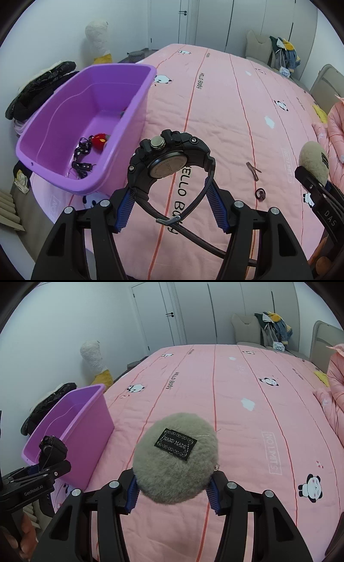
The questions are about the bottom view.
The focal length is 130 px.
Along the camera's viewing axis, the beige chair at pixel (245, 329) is 1236 mm out.
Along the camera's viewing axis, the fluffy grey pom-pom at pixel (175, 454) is 95 mm out.
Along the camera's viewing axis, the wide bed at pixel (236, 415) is 433 mm out.
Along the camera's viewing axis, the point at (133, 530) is 235 mm out.
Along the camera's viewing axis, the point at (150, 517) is 258 mm out.
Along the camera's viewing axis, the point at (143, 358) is 2824 mm out.
